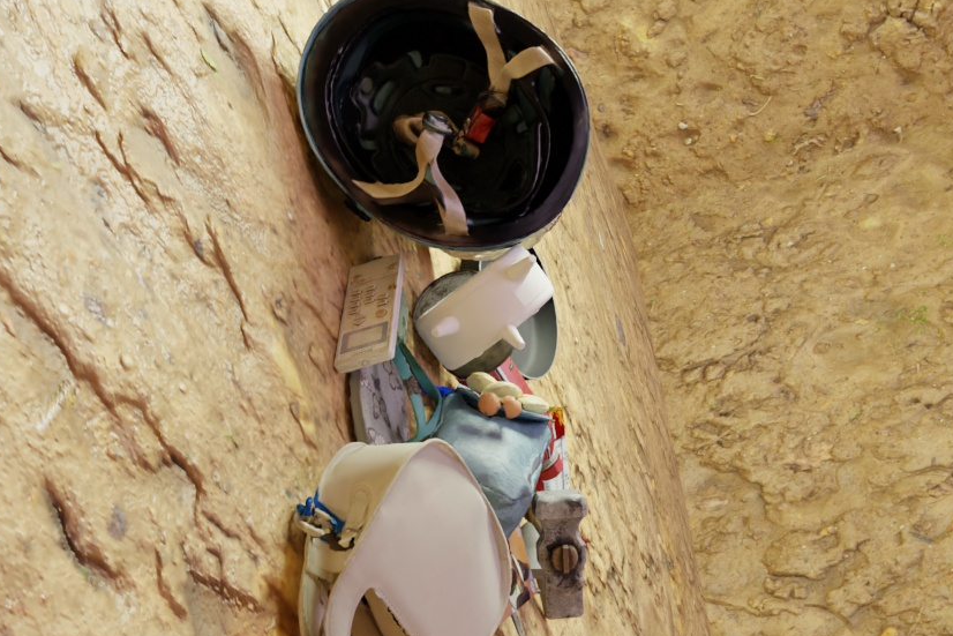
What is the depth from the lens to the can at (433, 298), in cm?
111.2
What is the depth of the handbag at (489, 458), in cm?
100.4
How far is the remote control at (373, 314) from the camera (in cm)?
90.2
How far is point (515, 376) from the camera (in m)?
1.160
